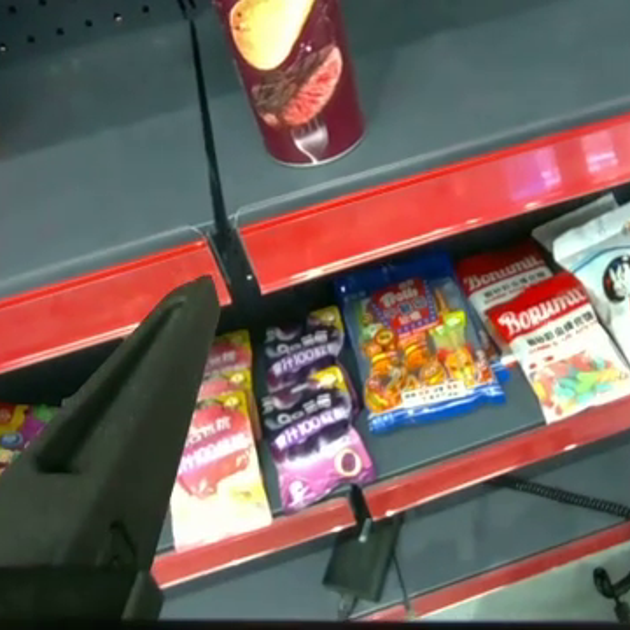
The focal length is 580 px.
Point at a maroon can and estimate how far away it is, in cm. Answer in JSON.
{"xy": [286, 32], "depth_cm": 28.8}
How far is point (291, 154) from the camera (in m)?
0.343
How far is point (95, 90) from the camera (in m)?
0.446
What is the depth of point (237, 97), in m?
0.407
